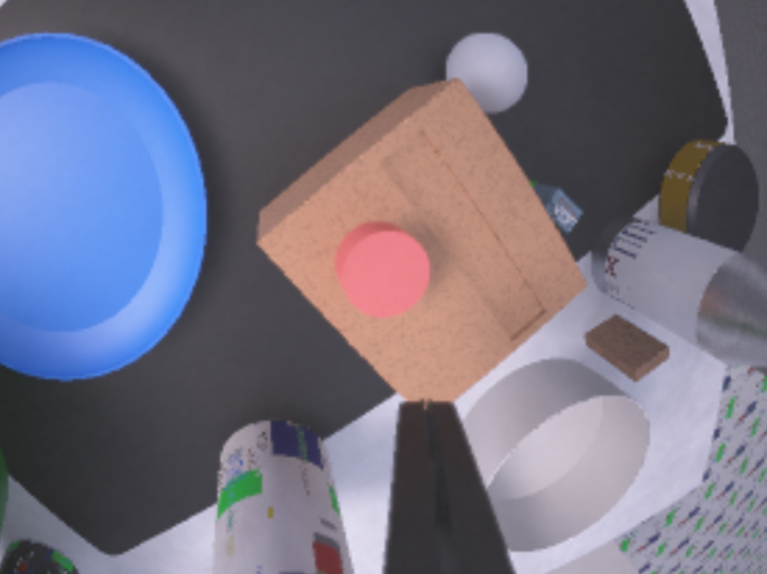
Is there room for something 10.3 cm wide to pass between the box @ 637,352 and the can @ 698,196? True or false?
false
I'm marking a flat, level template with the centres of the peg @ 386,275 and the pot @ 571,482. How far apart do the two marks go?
20.3 cm
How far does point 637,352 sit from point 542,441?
10.1 cm
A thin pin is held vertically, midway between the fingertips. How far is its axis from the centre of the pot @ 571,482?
19.0 cm
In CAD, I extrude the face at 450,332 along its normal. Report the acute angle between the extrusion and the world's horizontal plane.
90 degrees
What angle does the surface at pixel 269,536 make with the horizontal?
90 degrees
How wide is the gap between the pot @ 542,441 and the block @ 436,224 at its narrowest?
6.2 cm
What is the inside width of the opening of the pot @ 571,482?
12.7 cm
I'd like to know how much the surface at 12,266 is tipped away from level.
0 degrees
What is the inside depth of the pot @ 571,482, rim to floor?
5.3 cm
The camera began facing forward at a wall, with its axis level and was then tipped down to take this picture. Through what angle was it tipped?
67 degrees
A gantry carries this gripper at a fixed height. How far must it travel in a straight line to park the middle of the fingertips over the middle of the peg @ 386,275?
2.0 cm
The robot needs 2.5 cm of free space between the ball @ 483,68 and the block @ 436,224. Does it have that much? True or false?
false
